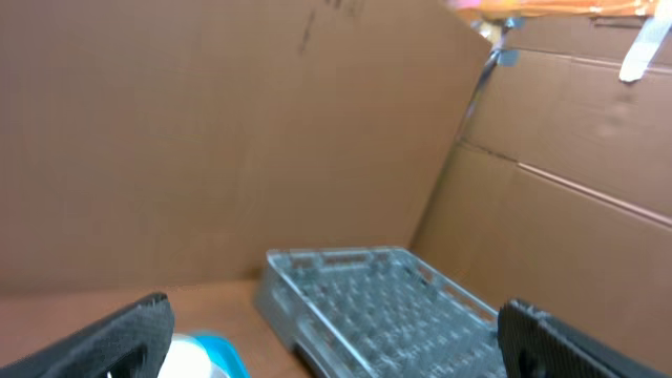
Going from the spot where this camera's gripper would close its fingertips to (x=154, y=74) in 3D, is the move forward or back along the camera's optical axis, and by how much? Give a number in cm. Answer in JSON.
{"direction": "forward", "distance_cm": 43.2}

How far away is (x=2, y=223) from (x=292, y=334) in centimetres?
48.1

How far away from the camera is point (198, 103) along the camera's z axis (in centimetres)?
58.2

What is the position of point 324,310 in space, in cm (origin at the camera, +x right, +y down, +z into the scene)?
(-2.7, 25.5, 72.2)

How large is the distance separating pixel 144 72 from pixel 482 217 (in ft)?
3.075

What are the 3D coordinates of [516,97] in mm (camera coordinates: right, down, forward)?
(521, -270, 990)

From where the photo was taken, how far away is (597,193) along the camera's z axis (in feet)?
2.771

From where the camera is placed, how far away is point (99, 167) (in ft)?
1.757

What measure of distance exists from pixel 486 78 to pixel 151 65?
36.59 inches

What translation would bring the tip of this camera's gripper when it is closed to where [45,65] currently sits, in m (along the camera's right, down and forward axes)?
(-0.390, -0.200, 0.357)

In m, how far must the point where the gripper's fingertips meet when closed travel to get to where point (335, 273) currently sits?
0.788

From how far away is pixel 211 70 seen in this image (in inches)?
22.49

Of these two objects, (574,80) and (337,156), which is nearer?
(337,156)

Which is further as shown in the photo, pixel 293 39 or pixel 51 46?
pixel 293 39

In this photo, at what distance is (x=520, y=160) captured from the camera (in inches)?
38.29

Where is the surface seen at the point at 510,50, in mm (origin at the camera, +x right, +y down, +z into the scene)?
(516, -414, 1009)

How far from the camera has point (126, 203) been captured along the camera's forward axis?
0.582 meters

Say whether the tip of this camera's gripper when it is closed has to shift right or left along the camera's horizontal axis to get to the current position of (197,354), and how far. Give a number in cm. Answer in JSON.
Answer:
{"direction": "left", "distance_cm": 17.6}

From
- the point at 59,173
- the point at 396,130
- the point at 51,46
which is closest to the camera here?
the point at 51,46

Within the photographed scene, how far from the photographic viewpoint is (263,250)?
80.0 cm

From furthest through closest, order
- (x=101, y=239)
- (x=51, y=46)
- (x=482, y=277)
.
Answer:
(x=482, y=277), (x=101, y=239), (x=51, y=46)

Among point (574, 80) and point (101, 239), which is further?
point (574, 80)

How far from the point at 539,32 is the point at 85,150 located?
112.7 cm

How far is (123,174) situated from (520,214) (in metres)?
0.967

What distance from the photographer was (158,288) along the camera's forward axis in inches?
26.25

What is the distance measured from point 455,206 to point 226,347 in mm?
804

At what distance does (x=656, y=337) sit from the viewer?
758mm
